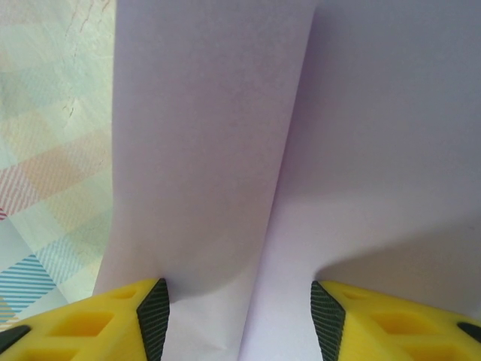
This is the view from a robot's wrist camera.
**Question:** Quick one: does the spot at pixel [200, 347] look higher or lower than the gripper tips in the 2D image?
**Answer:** lower

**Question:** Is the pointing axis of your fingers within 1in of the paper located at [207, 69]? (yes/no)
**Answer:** no

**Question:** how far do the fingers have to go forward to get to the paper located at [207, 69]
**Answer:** approx. 1.0cm

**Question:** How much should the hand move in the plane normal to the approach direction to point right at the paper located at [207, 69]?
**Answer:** left: 0.9cm; up: 6.5cm

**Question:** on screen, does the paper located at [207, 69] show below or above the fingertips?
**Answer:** above

